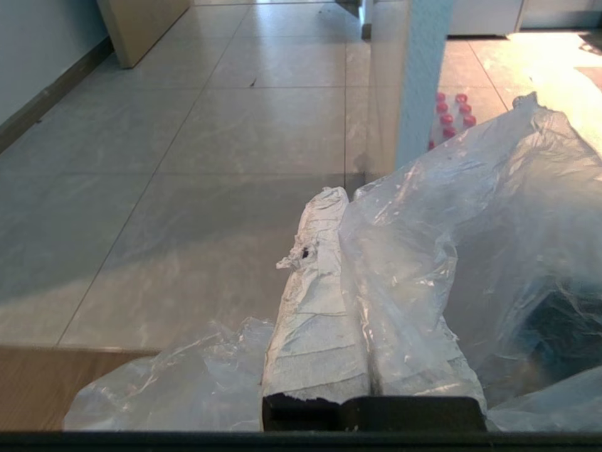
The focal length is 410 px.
Query: Is the point at (13, 164) farther from the camera than the point at (486, 61)?
(1) Yes (2) No
Result: (2)
Query: Is the point at (158, 226) farther from the camera than the point at (175, 154)?
(1) Yes (2) No
Result: (2)
Query: Is the point at (322, 54) farther from the camera than the point at (285, 96)?
(1) No (2) Yes
Result: (2)
Query: how far away is the point at (492, 108) from the camera in this shot
(1) 0.76 m (2) 1.51 m
Result: (2)
